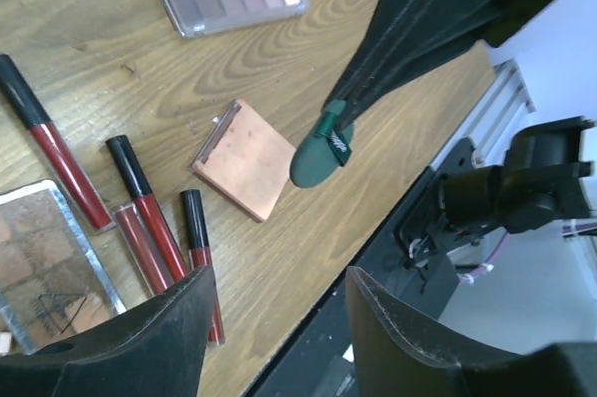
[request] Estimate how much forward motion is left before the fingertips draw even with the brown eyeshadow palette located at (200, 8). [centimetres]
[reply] 22
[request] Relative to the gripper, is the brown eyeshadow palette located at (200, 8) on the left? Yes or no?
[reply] Yes.
